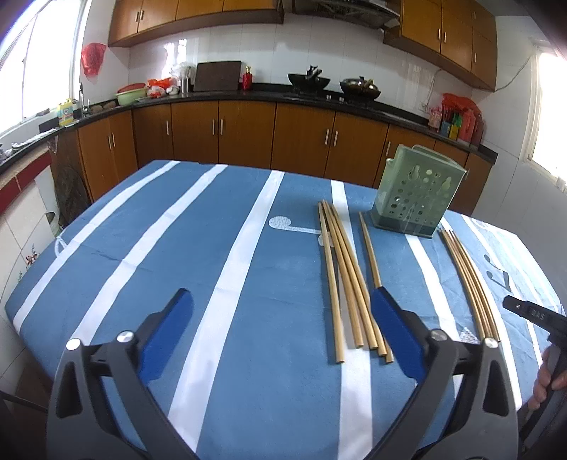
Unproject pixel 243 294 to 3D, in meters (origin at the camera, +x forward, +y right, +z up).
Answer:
(0.214, -0.040, -0.066)

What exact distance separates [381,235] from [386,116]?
4.292ft

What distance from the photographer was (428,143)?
1240 millimetres

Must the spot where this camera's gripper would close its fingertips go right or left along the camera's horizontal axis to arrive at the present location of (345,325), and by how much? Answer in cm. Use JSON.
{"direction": "right", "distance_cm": 6.2}

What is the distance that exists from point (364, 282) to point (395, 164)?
0.179 metres

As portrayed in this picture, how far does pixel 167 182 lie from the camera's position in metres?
0.390

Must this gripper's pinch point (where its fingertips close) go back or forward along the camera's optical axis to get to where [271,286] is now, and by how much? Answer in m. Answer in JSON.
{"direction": "forward", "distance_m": 0.097}

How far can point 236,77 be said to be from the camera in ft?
4.941

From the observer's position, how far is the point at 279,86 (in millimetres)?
1576

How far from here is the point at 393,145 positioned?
4.268ft

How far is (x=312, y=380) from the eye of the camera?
0.149 meters

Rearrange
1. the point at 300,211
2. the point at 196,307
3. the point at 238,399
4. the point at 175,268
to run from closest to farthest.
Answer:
the point at 238,399 → the point at 196,307 → the point at 175,268 → the point at 300,211

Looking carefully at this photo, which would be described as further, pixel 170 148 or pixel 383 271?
pixel 170 148

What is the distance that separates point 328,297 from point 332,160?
4.433 feet

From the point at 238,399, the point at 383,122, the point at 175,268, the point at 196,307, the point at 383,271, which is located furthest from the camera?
the point at 383,122

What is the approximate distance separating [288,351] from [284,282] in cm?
8.0

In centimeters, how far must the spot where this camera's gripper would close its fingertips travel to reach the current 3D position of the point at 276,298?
9.3

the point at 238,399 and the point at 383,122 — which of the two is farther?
the point at 383,122

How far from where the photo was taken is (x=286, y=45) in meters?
1.356

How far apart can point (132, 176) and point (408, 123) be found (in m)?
1.617

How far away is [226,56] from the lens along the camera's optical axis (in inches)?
56.26

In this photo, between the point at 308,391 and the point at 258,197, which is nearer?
the point at 308,391

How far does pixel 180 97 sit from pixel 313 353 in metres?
1.722

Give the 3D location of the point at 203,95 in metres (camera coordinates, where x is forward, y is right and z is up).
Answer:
(1.225, -0.548, 0.941)

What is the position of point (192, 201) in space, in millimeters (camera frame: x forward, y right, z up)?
(344, -153, 49)

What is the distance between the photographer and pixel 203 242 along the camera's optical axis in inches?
10.65

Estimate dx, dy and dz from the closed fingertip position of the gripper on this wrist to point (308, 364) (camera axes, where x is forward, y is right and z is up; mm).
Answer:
(30, 22, -80)
